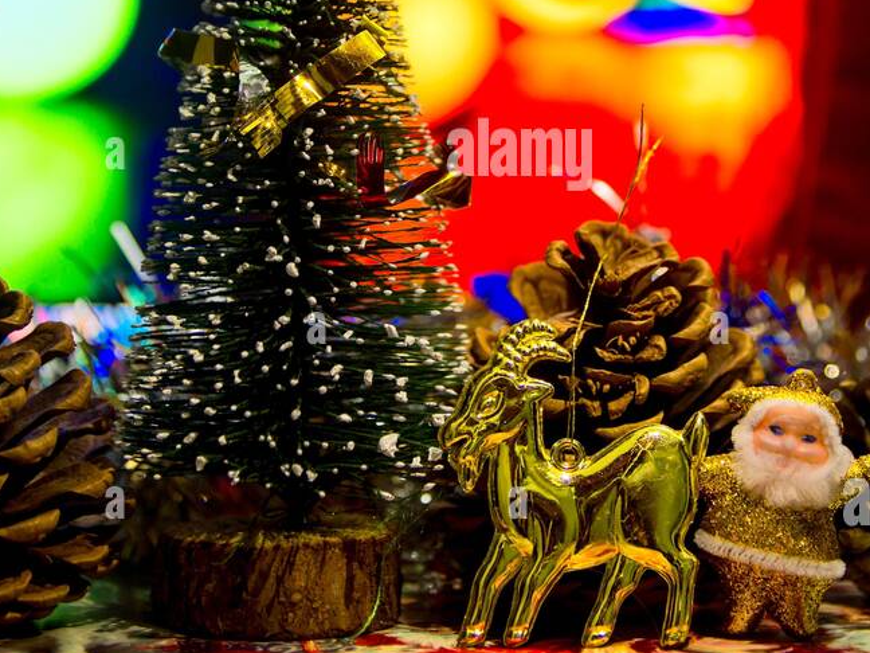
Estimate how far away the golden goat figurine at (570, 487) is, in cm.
26.6
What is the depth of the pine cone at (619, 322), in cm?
28.4
